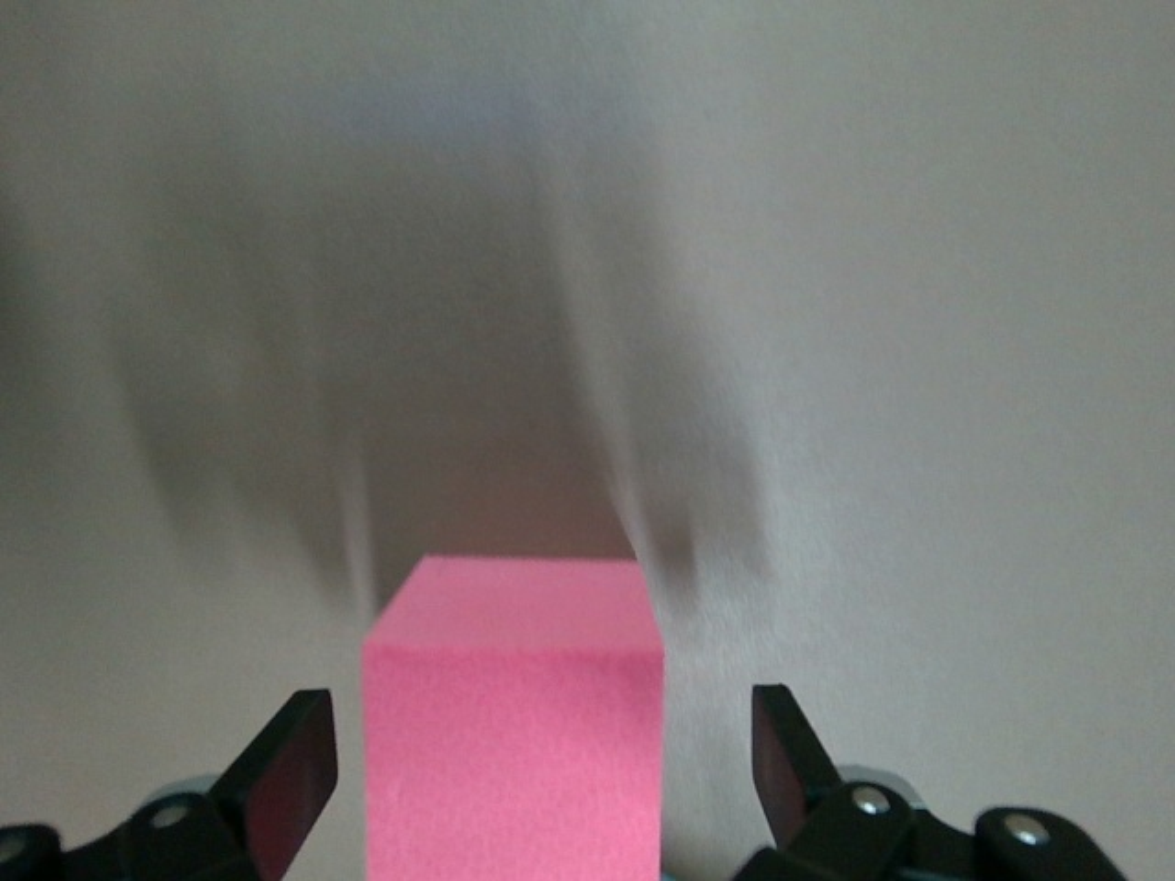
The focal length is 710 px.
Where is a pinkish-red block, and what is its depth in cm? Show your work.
Position in the image: (511, 670)
Edge pixels: (364, 719), (661, 719)
Size in pixels = 661 - 364 = 297 px
True size ≈ 5.8 cm
Distance = focal length * true size / size in pixels = 710 * 5.8 / 297 = 13.9 cm
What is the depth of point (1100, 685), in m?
0.200
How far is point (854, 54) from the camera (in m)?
0.176
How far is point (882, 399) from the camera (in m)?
0.188
